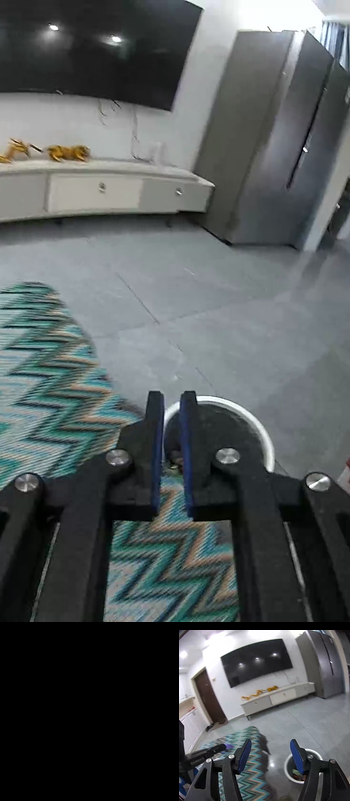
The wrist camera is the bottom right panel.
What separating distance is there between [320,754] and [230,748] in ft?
2.599

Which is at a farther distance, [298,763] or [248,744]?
[248,744]

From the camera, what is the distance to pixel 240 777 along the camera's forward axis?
0.801ft

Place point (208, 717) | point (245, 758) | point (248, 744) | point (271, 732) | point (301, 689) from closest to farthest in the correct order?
1. point (245, 758)
2. point (248, 744)
3. point (271, 732)
4. point (301, 689)
5. point (208, 717)

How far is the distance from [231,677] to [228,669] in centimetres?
22.9

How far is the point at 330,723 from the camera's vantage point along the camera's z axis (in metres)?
0.860

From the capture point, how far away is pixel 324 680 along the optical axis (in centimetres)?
130.8

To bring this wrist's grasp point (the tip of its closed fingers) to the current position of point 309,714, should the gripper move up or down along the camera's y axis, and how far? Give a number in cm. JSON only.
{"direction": "up", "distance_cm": 6.3}

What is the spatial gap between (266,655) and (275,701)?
110.9 centimetres

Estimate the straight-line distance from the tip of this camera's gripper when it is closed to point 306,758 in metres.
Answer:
0.066

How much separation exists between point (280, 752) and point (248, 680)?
5.215ft

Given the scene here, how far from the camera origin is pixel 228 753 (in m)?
0.398

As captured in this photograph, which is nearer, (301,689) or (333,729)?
(333,729)

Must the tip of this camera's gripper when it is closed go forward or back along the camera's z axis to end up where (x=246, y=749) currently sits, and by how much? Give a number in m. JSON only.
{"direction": "back", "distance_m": 0.031}

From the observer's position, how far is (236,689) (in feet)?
5.897

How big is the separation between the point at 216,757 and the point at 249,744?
452 mm

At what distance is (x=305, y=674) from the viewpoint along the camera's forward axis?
1793mm

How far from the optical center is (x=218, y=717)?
103.85 inches

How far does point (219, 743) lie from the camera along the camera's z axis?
0.525 m

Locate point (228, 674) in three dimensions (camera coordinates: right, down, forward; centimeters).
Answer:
(-84.5, -94.4, 155.4)

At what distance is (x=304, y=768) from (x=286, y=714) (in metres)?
1.501

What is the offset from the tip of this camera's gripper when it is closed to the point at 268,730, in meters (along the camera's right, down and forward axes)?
(0.051, 0.194, 1.125)

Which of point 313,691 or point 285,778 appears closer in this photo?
point 285,778

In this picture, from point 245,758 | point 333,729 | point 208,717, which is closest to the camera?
point 245,758

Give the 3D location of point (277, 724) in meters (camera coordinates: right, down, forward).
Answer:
(0.220, 0.142, 1.320)

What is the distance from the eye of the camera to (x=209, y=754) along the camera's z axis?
120 millimetres

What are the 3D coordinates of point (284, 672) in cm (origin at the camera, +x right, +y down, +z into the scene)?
(46.6, -105.2, 174.6)
